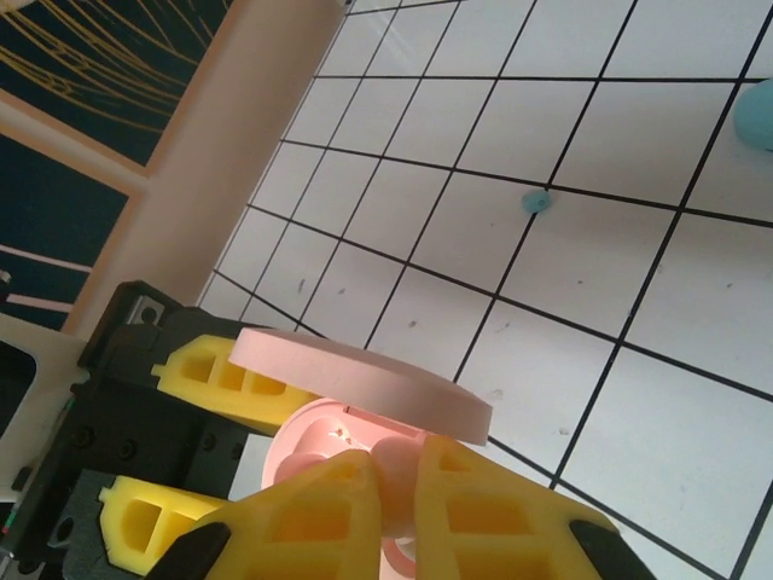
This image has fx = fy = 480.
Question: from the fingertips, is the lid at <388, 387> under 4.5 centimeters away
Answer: Yes.

